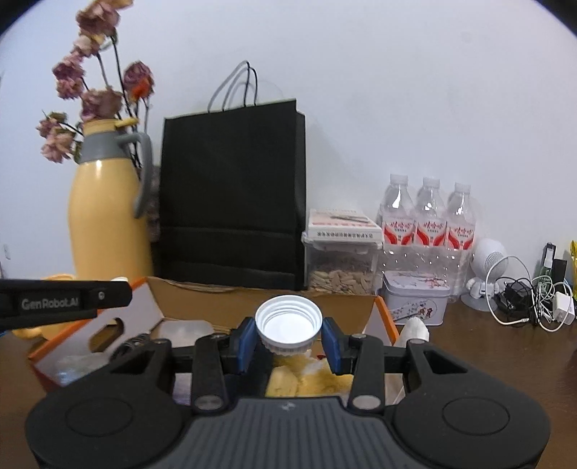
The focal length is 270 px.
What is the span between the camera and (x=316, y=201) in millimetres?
497

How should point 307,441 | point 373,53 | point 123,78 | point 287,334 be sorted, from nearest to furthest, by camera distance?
point 307,441, point 287,334, point 123,78, point 373,53

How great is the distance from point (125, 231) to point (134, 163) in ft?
0.399

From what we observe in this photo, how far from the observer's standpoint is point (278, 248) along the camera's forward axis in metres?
0.410

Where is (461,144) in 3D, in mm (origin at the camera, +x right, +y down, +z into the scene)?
(333, -223, 404)

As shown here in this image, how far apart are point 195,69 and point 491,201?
0.686 meters

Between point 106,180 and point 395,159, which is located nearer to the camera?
point 106,180

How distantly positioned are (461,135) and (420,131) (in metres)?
0.088

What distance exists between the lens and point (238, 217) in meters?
0.416

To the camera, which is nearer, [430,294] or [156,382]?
[156,382]

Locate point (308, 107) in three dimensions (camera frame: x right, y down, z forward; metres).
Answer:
(0.037, -0.287, 0.446)

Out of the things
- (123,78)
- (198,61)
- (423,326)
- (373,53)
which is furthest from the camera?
(198,61)

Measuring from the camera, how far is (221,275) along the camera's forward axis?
1.463 ft

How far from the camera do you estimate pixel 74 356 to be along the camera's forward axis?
0.177 m

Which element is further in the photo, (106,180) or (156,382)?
(106,180)

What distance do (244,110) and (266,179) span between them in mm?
120

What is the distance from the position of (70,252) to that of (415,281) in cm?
99.1

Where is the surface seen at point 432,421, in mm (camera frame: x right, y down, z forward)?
(31, 35, 45)

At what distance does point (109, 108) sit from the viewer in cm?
32.3

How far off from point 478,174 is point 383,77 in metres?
0.263

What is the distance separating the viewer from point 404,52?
370 millimetres

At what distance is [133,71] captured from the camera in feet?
0.973

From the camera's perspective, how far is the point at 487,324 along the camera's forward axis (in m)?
0.364
